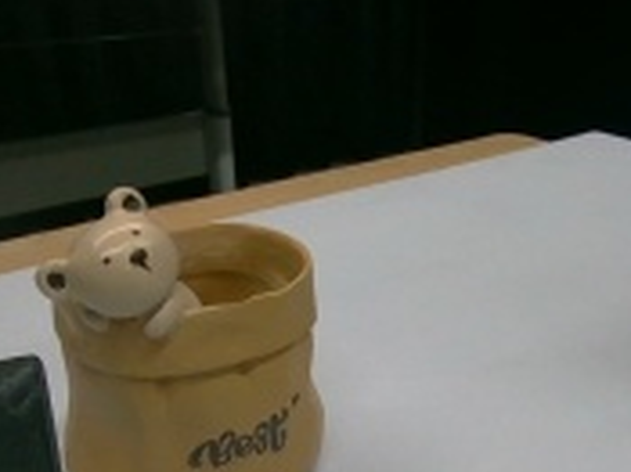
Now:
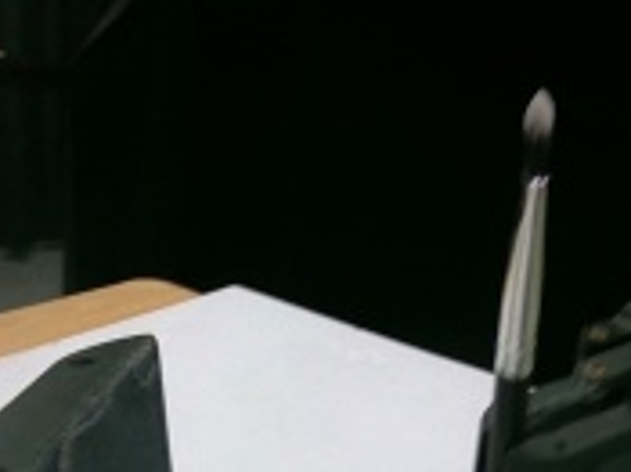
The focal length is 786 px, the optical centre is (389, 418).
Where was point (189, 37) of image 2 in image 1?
out of view
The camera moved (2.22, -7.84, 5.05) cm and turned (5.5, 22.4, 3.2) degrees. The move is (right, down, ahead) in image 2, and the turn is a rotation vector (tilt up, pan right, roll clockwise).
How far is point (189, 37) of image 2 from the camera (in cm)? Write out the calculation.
Same point in image 1: out of view, so can't triangulate
Depth by eye ≈ 132.6 cm
